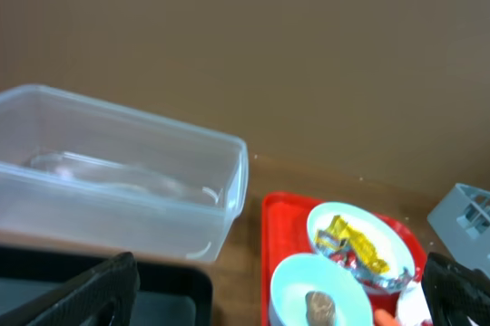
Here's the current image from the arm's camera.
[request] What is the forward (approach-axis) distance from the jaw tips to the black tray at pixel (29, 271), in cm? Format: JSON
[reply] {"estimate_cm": 13.4}
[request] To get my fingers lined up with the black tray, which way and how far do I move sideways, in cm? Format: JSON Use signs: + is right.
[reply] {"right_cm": -24.2}
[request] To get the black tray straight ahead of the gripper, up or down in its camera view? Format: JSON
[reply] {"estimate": "down"}
